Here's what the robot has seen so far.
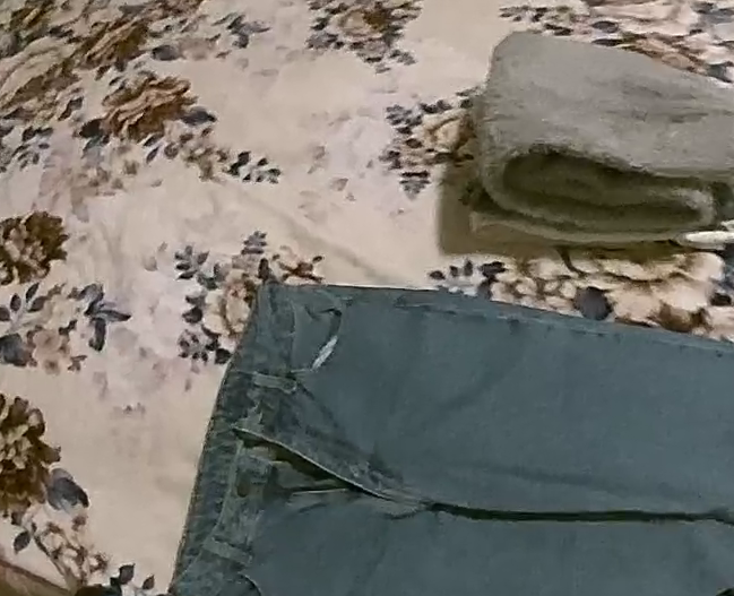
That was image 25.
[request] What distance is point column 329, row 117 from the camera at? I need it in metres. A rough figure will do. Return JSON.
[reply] {"result_m": 0.90}
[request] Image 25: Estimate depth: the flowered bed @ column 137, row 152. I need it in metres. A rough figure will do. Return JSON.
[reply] {"result_m": 0.91}
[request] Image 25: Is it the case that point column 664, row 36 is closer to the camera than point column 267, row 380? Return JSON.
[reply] {"result": false}
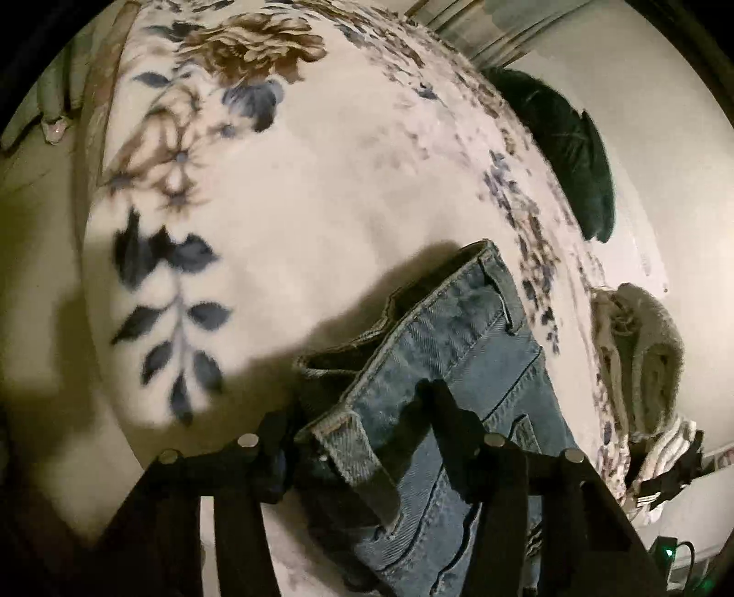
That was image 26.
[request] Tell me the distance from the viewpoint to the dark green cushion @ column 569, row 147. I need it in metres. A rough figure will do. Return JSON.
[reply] {"result_m": 0.82}
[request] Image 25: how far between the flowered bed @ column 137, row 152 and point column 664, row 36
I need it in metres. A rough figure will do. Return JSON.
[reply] {"result_m": 0.78}
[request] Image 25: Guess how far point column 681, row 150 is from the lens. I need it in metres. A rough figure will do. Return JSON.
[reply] {"result_m": 0.62}
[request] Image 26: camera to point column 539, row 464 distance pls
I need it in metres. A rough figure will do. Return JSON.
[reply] {"result_m": 0.07}
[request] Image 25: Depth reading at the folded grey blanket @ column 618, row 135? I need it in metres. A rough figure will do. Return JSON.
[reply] {"result_m": 0.63}
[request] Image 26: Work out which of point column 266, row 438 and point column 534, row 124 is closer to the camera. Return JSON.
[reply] {"result": "point column 266, row 438"}
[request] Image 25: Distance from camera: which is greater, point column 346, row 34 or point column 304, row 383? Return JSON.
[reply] {"result": "point column 346, row 34"}
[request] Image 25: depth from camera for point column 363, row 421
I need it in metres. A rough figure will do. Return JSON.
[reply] {"result_m": 0.65}
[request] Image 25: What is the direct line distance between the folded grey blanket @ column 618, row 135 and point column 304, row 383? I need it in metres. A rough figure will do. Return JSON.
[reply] {"result_m": 0.38}
